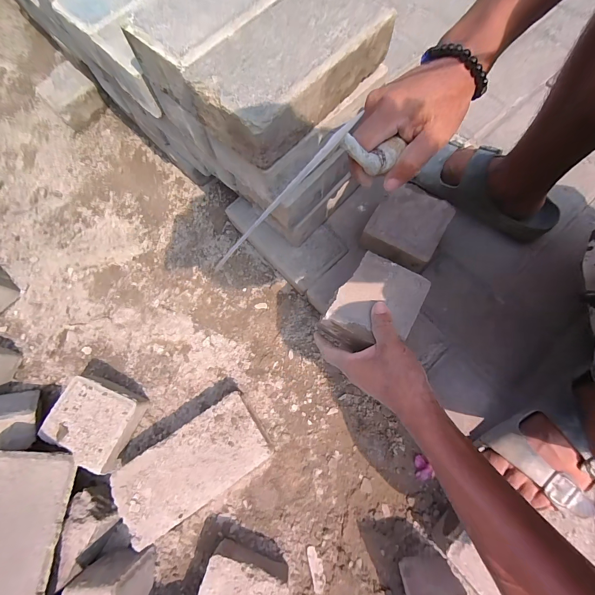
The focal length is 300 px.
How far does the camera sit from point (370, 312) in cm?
34.5

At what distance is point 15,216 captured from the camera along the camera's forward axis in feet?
1.98

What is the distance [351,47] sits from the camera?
0.29 m

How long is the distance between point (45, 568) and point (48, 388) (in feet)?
0.86

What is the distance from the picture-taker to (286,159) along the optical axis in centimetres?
33.2

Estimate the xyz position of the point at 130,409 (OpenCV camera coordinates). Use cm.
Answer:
(-24.4, 16.3, 44.3)

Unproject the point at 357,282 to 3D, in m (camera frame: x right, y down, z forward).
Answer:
(0.072, -0.019, 0.364)

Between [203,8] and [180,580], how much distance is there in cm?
69.1

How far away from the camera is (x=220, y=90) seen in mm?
278

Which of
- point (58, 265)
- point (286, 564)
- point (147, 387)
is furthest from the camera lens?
point (58, 265)

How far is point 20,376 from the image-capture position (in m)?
0.51

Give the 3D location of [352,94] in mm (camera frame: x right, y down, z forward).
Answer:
(63, -234, 350)

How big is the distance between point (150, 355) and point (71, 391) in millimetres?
121

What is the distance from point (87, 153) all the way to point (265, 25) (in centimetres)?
51.8

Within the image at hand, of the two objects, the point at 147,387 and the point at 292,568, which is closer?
the point at 292,568

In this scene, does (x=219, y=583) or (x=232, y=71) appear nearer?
(x=232, y=71)

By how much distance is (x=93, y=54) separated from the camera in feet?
1.40

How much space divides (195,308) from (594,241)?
0.57 meters

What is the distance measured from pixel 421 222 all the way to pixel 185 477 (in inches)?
19.16

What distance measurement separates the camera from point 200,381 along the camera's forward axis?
1.674ft

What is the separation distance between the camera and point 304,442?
1.563ft

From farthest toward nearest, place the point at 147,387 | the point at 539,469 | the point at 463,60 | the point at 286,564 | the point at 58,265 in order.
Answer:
the point at 58,265 > the point at 147,387 > the point at 286,564 > the point at 539,469 > the point at 463,60

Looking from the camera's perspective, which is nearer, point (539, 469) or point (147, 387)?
point (539, 469)
